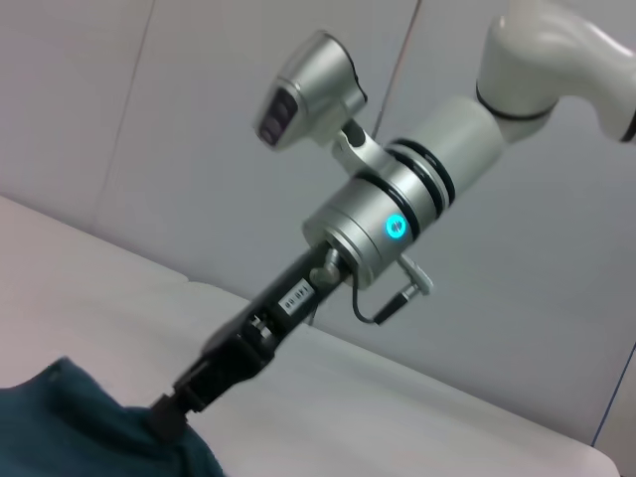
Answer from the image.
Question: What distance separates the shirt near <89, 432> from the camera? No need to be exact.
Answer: I'd estimate 15 in.

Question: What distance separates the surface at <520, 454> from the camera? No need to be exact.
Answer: I'd estimate 26 in.

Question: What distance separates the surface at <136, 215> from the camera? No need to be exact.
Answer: I'd estimate 38 in.

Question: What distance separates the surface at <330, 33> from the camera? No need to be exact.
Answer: I'd estimate 34 in.

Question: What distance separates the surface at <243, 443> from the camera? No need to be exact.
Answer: I'd estimate 19 in.

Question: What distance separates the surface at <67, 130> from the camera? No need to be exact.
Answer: I'd estimate 39 in.

